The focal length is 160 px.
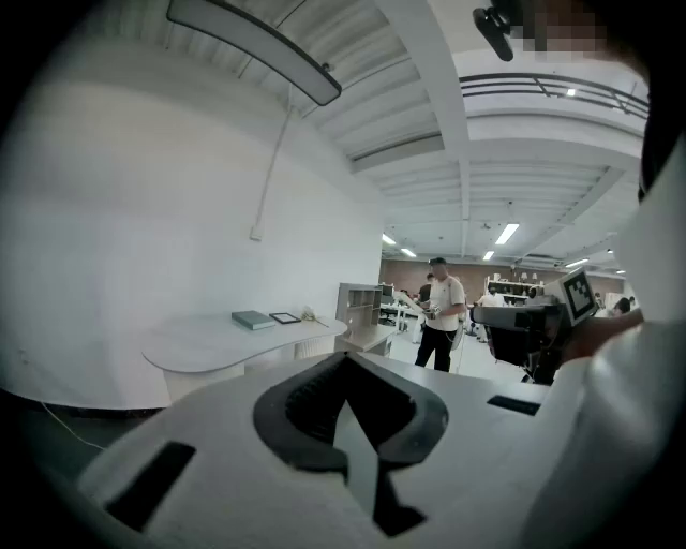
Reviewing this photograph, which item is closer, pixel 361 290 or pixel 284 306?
pixel 284 306

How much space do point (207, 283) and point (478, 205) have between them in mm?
3834

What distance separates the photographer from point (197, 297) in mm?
802

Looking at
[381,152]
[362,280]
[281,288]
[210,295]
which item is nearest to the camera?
[210,295]

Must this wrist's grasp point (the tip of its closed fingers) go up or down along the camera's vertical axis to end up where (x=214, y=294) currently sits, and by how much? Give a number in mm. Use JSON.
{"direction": "down", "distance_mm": 80}

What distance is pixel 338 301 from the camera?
190.1cm

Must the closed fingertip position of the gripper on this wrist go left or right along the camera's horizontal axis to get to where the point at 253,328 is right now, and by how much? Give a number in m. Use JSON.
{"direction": "left", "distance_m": 0.513}

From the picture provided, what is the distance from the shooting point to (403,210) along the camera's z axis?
10.312 feet

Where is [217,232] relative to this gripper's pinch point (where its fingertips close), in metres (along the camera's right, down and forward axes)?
(-0.827, -0.324, 0.763)

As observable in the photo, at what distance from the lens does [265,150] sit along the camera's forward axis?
1034 millimetres

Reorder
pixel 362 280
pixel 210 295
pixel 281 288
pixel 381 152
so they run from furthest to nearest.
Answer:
pixel 362 280, pixel 381 152, pixel 281 288, pixel 210 295

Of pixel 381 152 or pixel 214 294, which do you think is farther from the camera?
pixel 381 152

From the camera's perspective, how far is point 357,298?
6.890 ft

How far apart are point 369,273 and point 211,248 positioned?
2.038 meters

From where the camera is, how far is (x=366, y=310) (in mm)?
2353

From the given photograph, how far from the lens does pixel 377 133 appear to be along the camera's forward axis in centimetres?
140.6

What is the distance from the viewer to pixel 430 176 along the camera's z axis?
196.0cm

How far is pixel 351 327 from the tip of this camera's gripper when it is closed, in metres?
2.130

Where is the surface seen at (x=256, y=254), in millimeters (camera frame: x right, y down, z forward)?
(-645, -143, 1110)

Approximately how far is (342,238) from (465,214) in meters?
2.390

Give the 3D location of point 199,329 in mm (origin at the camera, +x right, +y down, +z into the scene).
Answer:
(-741, 288, 647)

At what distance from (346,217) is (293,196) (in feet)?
2.561

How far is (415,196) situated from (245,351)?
10.175 feet

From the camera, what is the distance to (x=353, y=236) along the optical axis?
205.4 cm

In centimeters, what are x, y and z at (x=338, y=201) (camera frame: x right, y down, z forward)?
(-6.5, -84.4, 177.4)

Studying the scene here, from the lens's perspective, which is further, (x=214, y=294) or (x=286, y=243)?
(x=286, y=243)

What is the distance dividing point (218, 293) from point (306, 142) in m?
1.561
